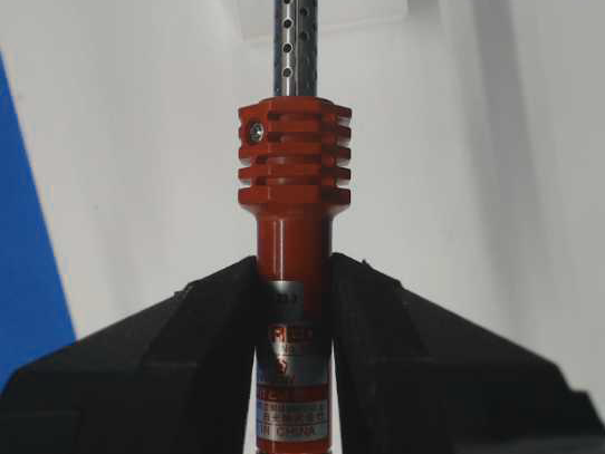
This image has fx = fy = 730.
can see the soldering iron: yes
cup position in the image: not in frame
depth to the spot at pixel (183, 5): 25.2 centimetres
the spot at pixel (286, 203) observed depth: 14.9 centimetres
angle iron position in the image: not in the image
